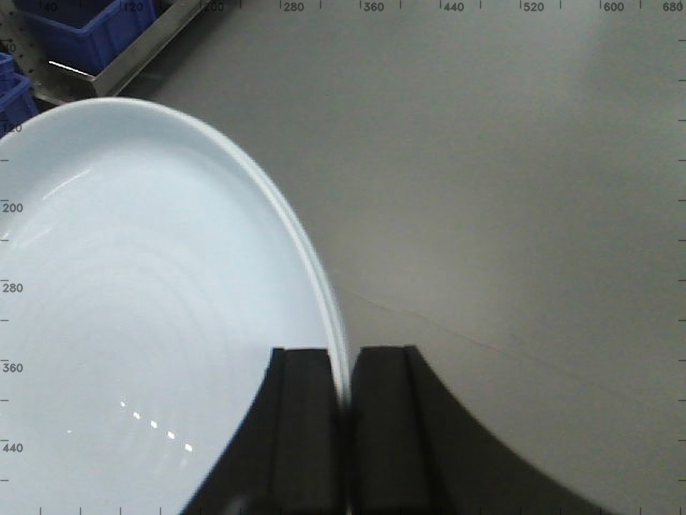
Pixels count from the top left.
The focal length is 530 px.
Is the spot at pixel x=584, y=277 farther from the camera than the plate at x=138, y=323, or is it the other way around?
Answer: The spot at pixel x=584, y=277.
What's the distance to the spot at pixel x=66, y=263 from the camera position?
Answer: 6.6 in.
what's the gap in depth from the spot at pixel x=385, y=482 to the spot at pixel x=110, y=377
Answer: 3.2 in.
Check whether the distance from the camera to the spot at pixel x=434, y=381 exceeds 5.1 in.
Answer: No.
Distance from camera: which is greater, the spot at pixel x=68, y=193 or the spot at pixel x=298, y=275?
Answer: The spot at pixel x=68, y=193.
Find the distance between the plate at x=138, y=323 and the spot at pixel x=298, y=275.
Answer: 2.2 in.
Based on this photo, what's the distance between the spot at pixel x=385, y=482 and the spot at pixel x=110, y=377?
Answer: 4.4 in.
